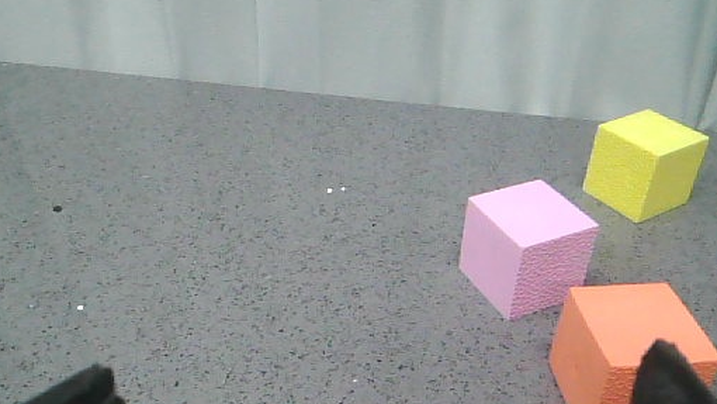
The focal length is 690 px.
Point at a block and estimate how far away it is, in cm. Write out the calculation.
Position in the image: (527, 245)
Edges: (478, 288), (565, 200)
Size in the image = sqrt((565 - 478)^2 + (288 - 200)^2) = 124 px
Physical size ≈ 8.1 cm
Depth = focal length * physical size / size in the image = 690 * 8.1 / 124 = 45.1 cm
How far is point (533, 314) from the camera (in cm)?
45.5
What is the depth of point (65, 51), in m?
0.71
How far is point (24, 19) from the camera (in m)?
0.70
